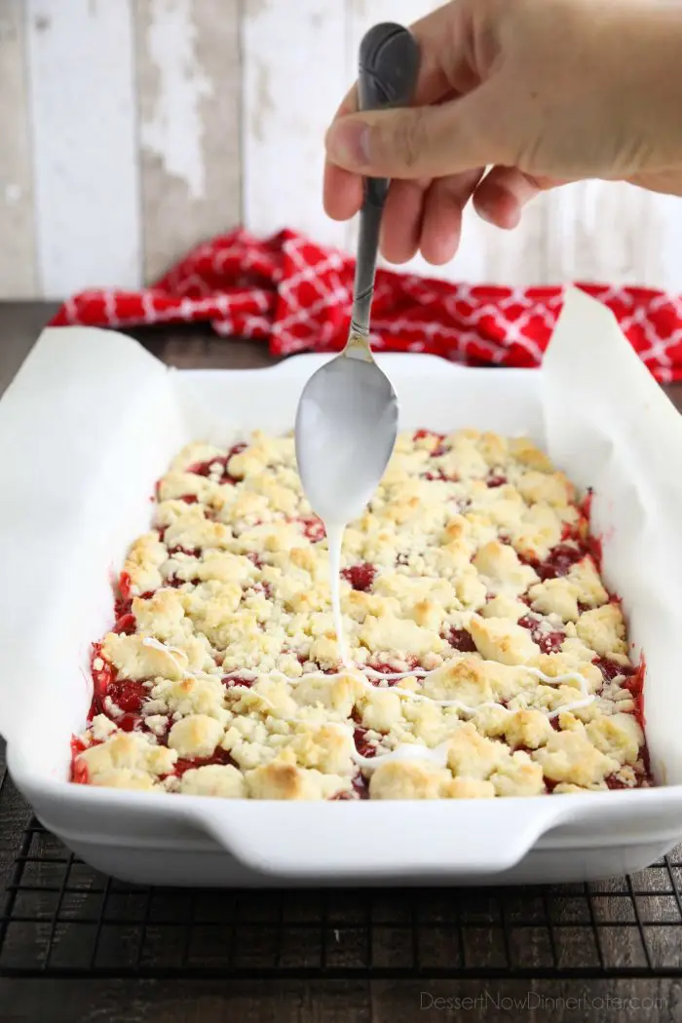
Q1. How big is the spoon at (353, 376) along its longest side? (in centimetres) A rough figure will do. Number only.
A1. 19

Q2. What's your best estimate of how long the spoon handle at (376, 94) is? (in centimetres) A rough figure will do. Number only.
A2. 11

Q3. Camera distance of the spoon handle at (376, 94)? (in centimetres) A rough figure will do. Number only.
A3. 63

Q4. How much is the distance from the baked dessert at (415, 634) to the spoon at (353, 376)? (in centimetres) A rough figure will do. Number only.
A4. 10

